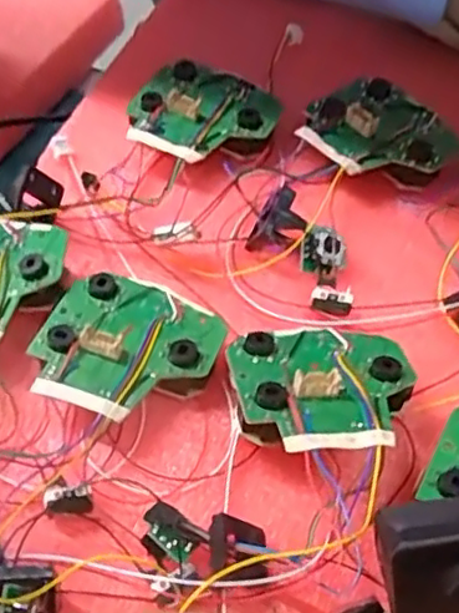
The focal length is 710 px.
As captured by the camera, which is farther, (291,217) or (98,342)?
(291,217)

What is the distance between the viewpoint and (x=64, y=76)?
0.428m

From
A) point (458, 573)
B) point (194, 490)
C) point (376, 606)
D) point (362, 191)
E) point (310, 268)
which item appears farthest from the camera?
point (362, 191)

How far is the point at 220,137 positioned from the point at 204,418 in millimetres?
120

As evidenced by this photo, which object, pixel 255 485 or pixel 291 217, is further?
pixel 291 217

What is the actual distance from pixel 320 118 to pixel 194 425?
5.53 inches

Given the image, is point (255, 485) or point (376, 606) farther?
point (255, 485)

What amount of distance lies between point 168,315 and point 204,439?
4.3cm

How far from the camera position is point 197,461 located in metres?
0.207

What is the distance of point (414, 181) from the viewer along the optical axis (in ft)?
0.965

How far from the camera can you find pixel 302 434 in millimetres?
189

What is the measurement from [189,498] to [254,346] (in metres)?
0.051

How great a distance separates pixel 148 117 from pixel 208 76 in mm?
35

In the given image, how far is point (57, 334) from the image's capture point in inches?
8.71

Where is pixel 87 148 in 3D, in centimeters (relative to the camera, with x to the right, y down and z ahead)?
(-5.6, -5.8, 29.9)

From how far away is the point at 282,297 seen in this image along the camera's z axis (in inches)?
9.95

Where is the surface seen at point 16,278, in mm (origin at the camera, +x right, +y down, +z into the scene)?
(-69, -8, 236)

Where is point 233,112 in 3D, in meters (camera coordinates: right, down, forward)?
(0.001, -0.070, 0.298)

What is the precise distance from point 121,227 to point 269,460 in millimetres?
108

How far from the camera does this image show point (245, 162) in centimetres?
29.8

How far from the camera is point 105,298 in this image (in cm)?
23.5

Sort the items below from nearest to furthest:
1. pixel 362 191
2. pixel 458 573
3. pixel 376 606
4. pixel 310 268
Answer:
pixel 458 573, pixel 376 606, pixel 310 268, pixel 362 191

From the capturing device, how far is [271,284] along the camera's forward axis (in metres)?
0.254
